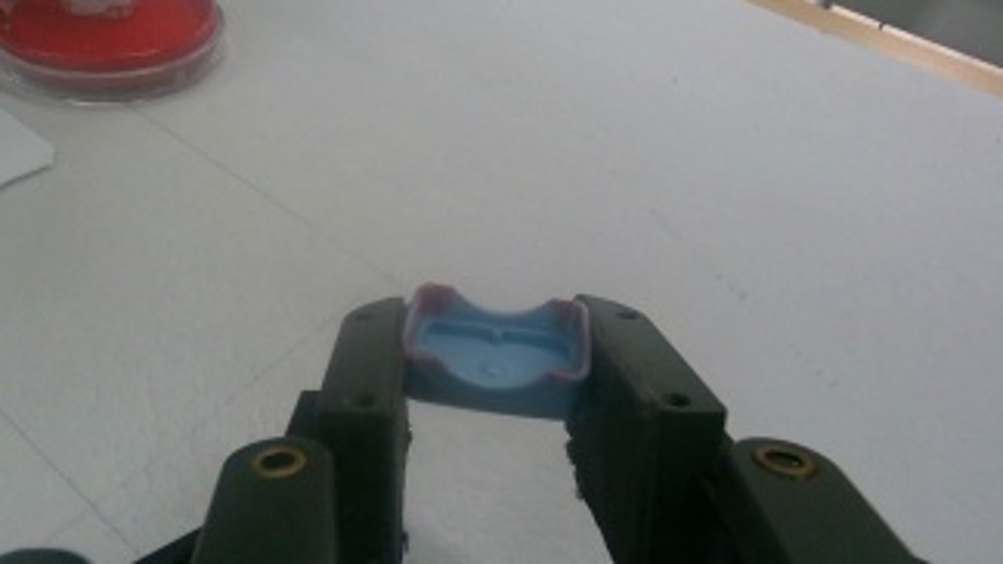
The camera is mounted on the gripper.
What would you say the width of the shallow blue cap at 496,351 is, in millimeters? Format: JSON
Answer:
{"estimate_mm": 13}
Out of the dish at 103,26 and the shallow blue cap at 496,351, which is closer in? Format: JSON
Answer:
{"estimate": "shallow blue cap"}
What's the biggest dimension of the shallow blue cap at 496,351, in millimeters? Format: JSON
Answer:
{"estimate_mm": 23}
